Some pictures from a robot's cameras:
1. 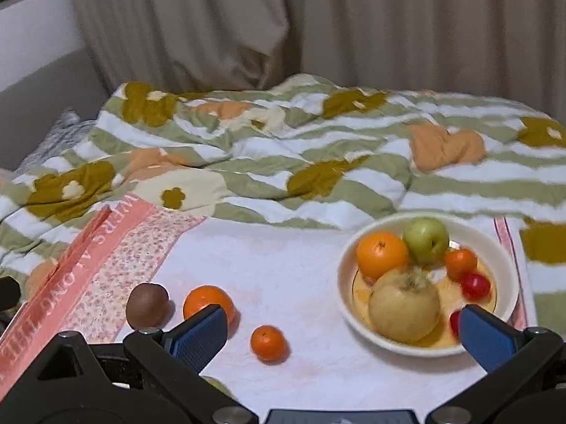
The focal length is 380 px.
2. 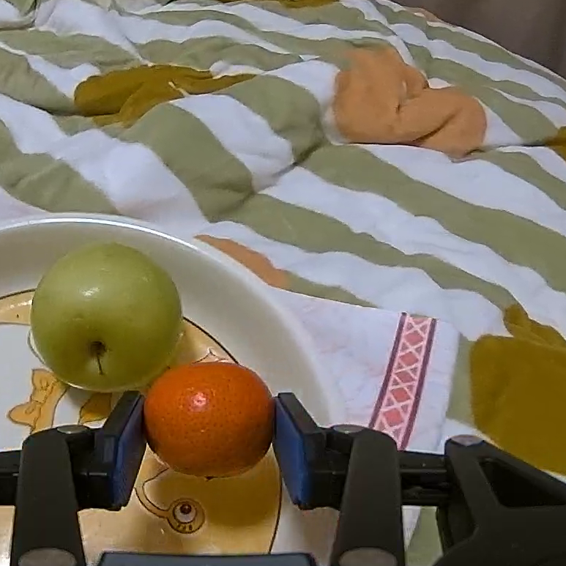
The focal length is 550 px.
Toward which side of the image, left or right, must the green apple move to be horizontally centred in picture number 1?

left

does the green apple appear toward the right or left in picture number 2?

left

